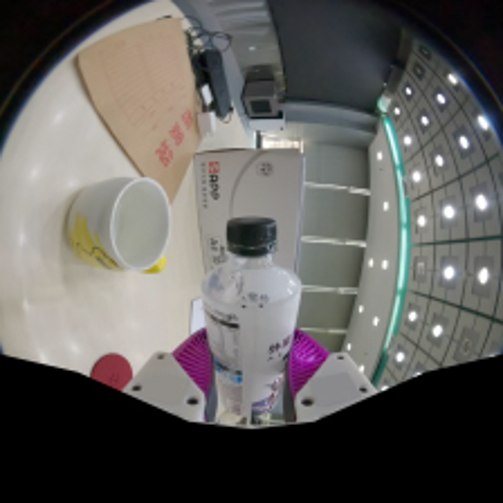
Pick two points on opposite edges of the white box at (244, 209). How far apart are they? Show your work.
Physical span ≈ 22.0 cm
Edge pixels: (198, 209), (302, 209)
Span in pixels = 302 − 198 = 104 px
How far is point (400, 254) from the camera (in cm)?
274.1
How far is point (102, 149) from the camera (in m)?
0.148
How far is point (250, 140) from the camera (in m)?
3.837
